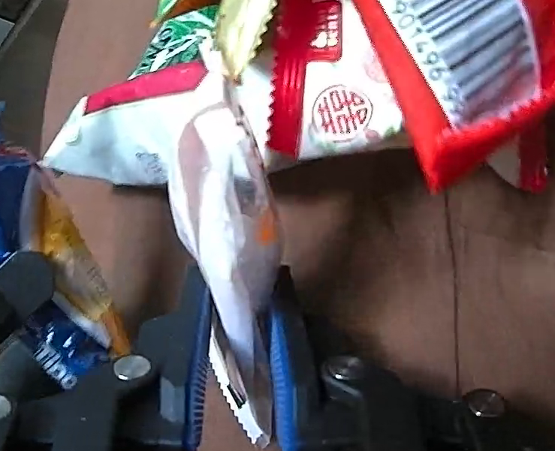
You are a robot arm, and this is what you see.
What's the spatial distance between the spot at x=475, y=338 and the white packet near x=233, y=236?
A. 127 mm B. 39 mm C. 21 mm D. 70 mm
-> D
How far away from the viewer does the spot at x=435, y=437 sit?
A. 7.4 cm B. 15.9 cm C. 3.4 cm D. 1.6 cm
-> A
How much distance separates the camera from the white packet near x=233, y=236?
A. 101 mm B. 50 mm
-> A
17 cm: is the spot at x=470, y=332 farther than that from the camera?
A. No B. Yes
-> A
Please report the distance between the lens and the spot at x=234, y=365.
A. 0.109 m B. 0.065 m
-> A
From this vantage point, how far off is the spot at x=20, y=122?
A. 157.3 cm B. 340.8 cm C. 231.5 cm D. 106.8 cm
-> C
